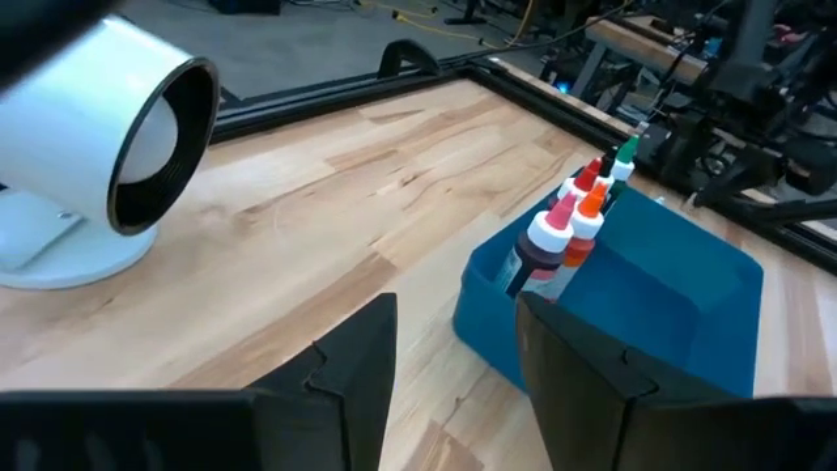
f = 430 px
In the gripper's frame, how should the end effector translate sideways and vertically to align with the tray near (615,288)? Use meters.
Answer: right by 0.177, down by 0.129
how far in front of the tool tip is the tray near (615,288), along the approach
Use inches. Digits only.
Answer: 10.7
